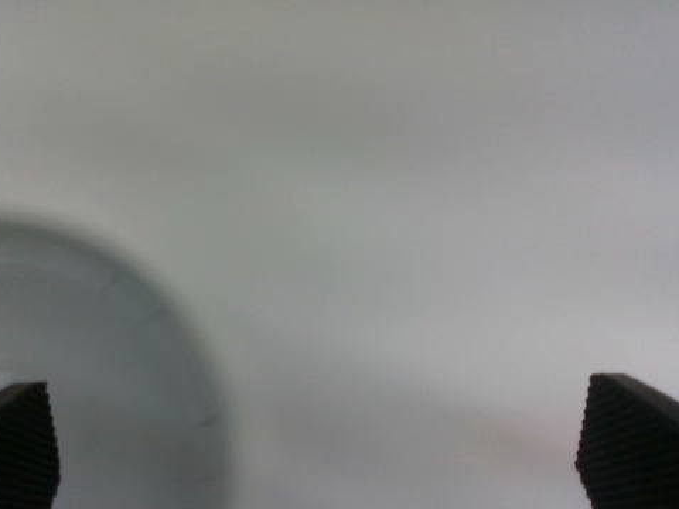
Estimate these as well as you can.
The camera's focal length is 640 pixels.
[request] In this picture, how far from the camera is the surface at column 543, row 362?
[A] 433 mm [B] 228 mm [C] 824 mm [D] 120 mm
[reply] B
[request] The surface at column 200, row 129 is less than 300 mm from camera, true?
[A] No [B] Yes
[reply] B
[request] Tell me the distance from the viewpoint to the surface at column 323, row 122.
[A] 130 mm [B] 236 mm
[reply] B
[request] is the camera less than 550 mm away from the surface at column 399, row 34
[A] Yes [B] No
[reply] A
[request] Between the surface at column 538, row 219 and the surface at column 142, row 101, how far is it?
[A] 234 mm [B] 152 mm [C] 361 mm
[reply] B
